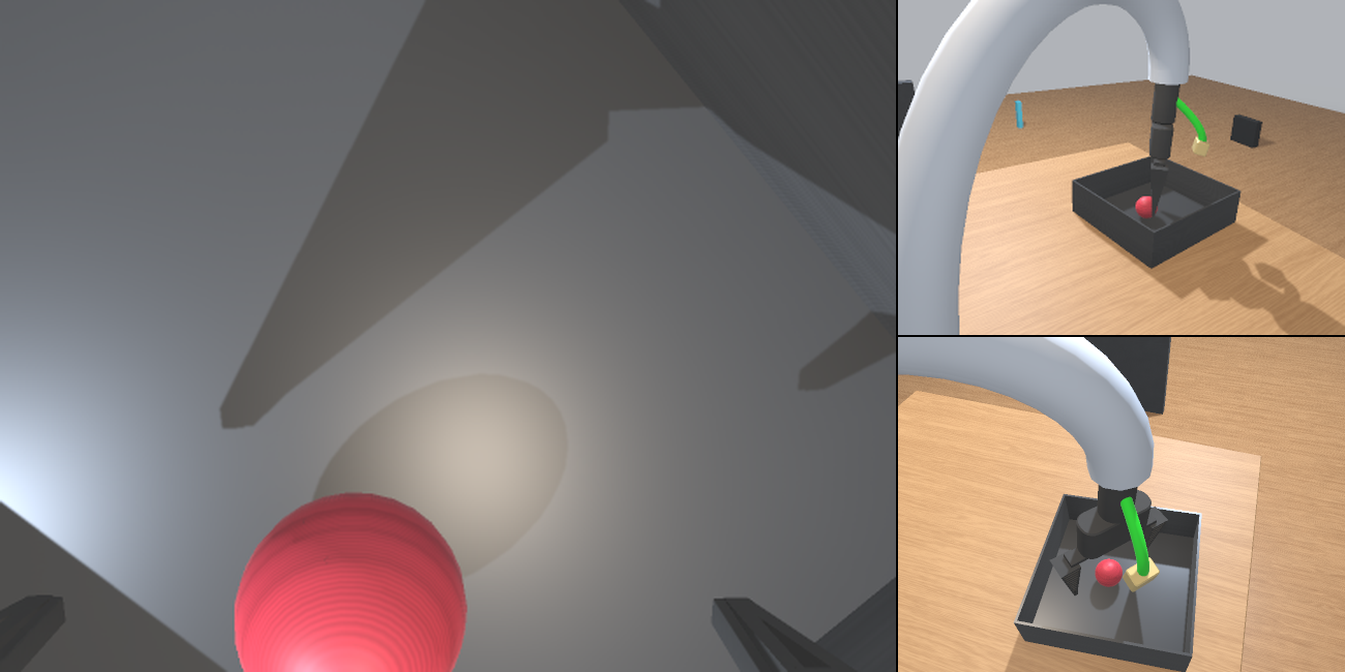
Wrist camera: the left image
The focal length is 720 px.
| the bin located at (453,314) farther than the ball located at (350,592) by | 2.8cm |
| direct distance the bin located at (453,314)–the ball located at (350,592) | 5.6cm |
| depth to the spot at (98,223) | 13.5cm |
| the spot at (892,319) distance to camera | 14.4cm |
